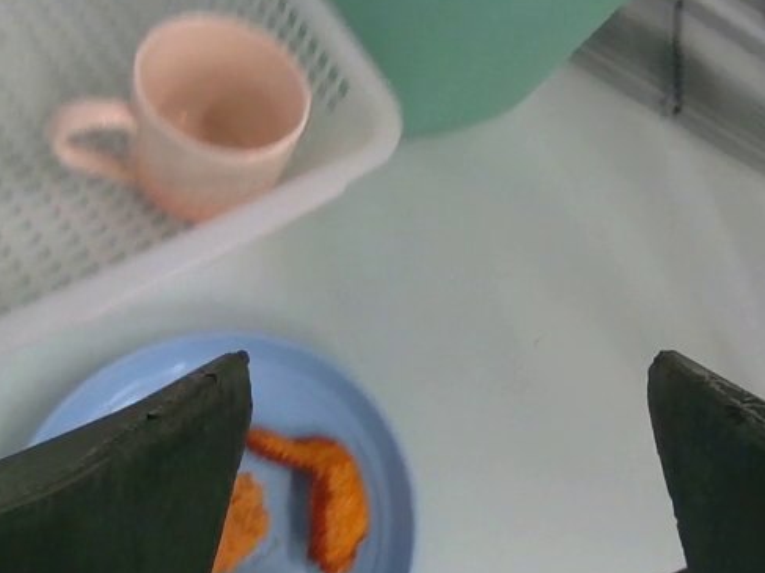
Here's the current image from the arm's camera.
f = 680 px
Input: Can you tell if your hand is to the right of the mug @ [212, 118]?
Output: yes
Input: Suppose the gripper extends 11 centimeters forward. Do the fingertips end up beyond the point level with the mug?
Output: no
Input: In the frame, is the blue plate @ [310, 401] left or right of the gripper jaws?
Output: left
